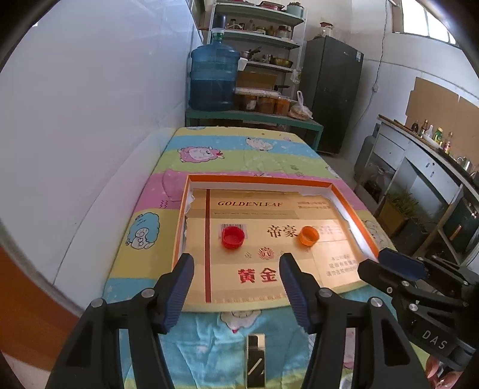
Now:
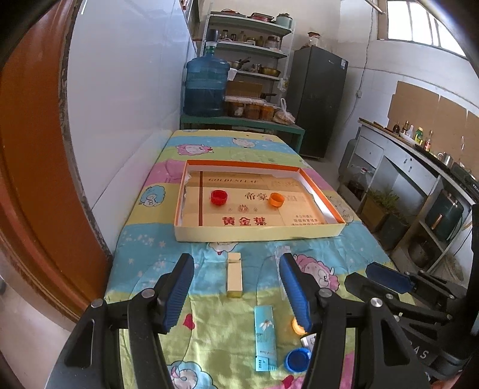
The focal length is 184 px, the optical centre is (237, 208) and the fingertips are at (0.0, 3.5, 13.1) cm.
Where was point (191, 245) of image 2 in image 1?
[196, 318]
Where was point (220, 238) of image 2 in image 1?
[235, 307]
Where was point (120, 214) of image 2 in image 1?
[102, 262]
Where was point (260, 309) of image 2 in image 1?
out of view
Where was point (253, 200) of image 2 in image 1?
[279, 237]
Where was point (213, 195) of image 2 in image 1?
[225, 234]
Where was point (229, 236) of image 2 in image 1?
[248, 303]
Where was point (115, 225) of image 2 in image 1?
[94, 283]
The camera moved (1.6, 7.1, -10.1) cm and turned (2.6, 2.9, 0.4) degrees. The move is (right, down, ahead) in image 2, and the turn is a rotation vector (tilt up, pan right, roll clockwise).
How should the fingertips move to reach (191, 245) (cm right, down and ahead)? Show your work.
Match in image 1: (196, 318)
Lens distortion: too large to triangulate
Estimated depth ~ 26.2 cm
Right of the camera ~ -6.7 cm
Down from the camera ~ 5.3 cm
From the fingertips = (right, down, depth) - fingertips = (-6.7, 5.3, 26.2) - (0.0, 3.5, 13.1) = (-6.7, 1.8, 13.1) cm
Between the fingers? no
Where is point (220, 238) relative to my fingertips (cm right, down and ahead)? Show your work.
Match in image 1: (235, 307)
Lens distortion: too large to triangulate
Estimated depth ~ 27.0 cm
Right of the camera = (x - centre x) * depth / focal length = (220 - 237) * 27.0 / 184 = -2.5 cm
Down from the camera = (y - centre y) * depth / focal length = (238 - 208) * 27.0 / 184 = 4.4 cm
From the fingertips = (right, down, depth) - fingertips = (-2.5, 4.4, 27.0) - (0.0, 3.5, 13.1) = (-2.5, 0.9, 13.9) cm
Between the fingers? no
